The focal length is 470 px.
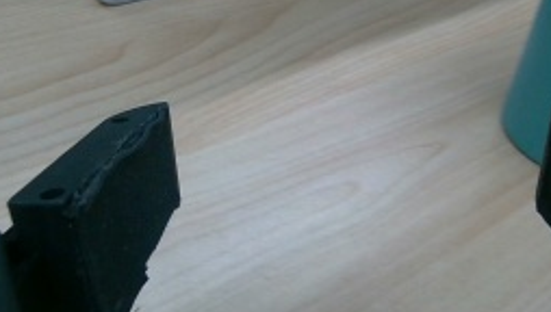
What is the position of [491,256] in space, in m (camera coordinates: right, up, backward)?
(0.080, -0.038, -0.168)

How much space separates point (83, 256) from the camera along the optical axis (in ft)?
0.238

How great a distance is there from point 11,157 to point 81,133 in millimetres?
26

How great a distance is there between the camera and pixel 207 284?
16.2 centimetres

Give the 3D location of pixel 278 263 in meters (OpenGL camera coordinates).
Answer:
(0.002, -0.038, -0.167)

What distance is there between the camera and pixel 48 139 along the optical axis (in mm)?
203

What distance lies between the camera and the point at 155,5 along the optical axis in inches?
10.64

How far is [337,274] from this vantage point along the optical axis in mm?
164

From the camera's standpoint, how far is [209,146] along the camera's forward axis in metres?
0.202

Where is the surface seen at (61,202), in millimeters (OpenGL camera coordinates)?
(-30, -7, -70)

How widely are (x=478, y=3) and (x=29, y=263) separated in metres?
0.295

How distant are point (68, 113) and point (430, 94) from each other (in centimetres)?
16.7

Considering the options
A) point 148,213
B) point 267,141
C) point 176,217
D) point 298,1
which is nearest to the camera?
point 148,213

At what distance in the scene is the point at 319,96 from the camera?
0.224 meters

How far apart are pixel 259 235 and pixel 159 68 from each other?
0.348 feet

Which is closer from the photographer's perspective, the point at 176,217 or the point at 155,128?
the point at 155,128

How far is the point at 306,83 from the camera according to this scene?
23.0 centimetres

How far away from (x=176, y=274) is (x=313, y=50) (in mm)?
137

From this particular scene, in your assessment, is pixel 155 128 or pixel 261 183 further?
pixel 261 183

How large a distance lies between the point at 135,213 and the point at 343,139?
131 mm

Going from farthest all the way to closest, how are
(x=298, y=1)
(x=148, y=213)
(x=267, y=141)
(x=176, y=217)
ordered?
(x=298, y=1)
(x=267, y=141)
(x=176, y=217)
(x=148, y=213)

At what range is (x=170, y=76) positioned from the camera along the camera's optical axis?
0.757 feet

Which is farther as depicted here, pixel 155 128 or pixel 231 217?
pixel 231 217
